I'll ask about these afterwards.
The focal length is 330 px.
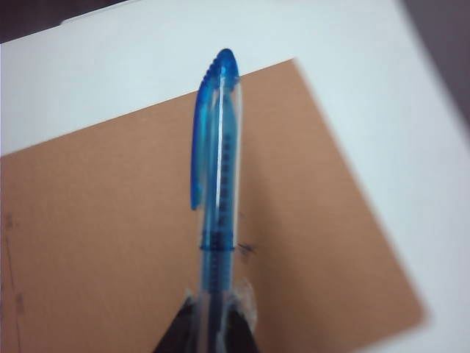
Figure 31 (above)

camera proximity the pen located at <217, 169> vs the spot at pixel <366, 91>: The pen located at <217, 169>.
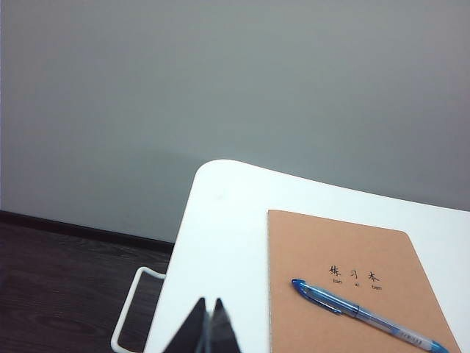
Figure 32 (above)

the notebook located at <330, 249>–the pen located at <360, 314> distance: 8.1 cm.
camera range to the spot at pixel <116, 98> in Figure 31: 24.5 cm.
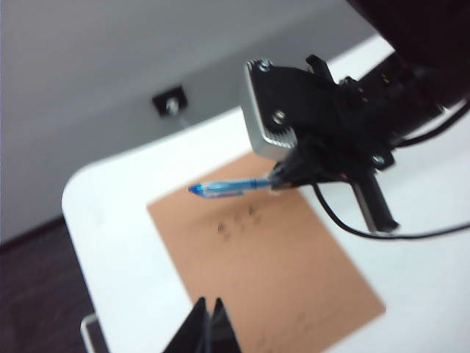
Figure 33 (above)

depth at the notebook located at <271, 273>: 37.7 cm.
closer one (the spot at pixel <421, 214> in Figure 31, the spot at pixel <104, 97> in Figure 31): The spot at pixel <421, 214> in Figure 31.
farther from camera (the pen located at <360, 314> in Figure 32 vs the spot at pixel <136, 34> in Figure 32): The spot at pixel <136, 34> in Figure 32.
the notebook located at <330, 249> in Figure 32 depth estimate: 38.0 cm.
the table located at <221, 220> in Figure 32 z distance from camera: 38.8 cm.
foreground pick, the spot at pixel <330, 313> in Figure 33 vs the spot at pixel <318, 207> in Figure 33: The spot at pixel <330, 313> in Figure 33.
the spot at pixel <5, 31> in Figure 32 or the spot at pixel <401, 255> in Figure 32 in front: The spot at pixel <401, 255> in Figure 32.
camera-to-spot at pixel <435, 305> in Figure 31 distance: 18.1 cm.
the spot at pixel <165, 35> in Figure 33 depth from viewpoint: 72.8 cm.
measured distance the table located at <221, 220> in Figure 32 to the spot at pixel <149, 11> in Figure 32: 51.0 cm.
